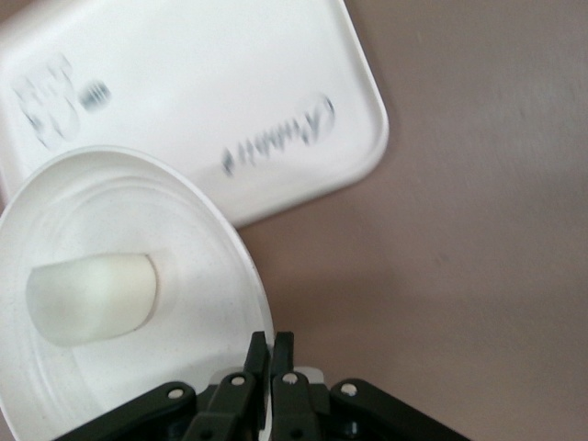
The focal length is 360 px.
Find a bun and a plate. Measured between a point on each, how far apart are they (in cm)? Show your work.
Bun: at (89, 299), depth: about 16.7 cm
Plate: at (119, 367), depth: about 18.6 cm
Gap across the image: about 4.1 cm
Depth gap = 18.6 - 16.7 = 1.9 cm
Straight-line distance = sqrt(gap across the image^2 + depth gap^2) = sqrt(4.1^2 + 1.9^2) = 4.5 cm
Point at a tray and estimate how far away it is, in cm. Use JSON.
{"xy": [212, 82], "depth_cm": 24.7}
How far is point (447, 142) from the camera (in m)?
0.213
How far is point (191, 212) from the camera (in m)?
0.166
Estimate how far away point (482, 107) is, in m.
0.208
